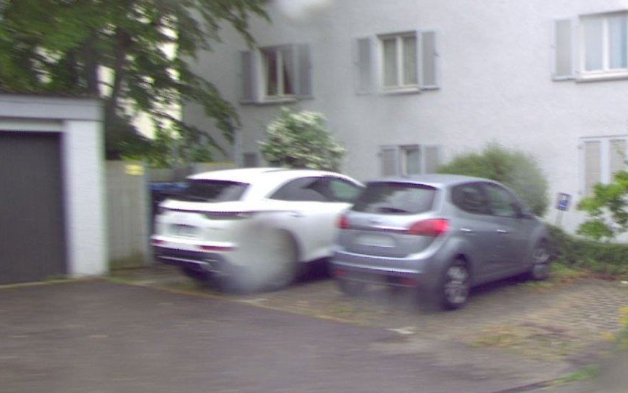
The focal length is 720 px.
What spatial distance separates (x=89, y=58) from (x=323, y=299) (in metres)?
11.0

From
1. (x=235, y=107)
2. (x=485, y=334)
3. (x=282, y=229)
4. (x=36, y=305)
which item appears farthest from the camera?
(x=235, y=107)

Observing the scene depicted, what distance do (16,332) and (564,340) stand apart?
17.9 ft

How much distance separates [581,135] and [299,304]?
9.72m

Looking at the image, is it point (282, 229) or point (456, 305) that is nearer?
point (456, 305)

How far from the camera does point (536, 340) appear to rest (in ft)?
22.9

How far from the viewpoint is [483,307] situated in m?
8.61

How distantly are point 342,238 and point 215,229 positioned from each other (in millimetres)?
1694

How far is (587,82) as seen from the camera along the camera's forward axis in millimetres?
15903

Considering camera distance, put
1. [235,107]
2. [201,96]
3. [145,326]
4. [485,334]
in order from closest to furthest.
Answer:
[485,334] → [145,326] → [201,96] → [235,107]

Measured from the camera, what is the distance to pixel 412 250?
860 cm

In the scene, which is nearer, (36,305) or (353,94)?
(36,305)

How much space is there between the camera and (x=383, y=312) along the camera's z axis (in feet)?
28.1

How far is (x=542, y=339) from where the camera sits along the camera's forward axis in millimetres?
7058

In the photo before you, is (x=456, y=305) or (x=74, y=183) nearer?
(x=456, y=305)

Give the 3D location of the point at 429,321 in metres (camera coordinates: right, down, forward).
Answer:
(1.30, 1.34, 8.02)

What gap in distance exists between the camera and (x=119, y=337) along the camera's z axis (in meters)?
7.35

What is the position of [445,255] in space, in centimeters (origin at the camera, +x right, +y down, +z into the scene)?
(156, 67, 853)

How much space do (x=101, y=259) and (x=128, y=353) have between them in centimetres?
614

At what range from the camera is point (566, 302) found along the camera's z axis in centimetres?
884

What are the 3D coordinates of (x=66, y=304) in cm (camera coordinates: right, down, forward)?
(-289, 125, 937)

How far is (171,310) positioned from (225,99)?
43.6ft

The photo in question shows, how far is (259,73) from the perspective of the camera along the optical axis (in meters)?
21.0
